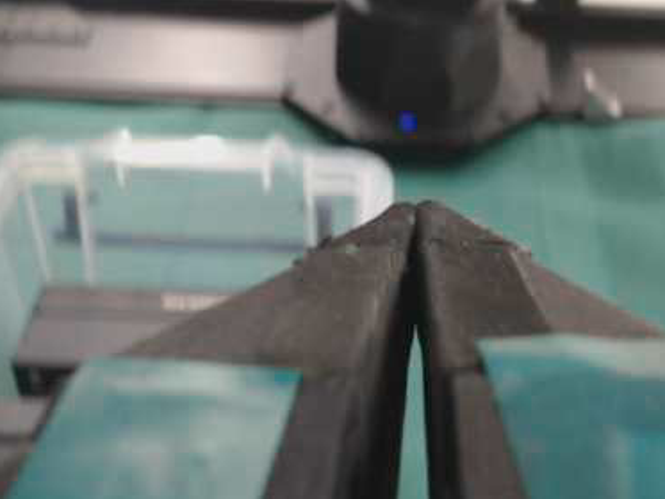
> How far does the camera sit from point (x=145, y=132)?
30.7 in
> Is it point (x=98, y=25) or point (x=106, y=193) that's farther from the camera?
Point (x=98, y=25)
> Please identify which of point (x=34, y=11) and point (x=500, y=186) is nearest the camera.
Point (x=500, y=186)
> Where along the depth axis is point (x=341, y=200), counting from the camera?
22.1 in
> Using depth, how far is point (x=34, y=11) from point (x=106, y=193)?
15.1 in
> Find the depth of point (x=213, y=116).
31.2 in
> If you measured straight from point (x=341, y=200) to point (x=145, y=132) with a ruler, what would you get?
10.3 in
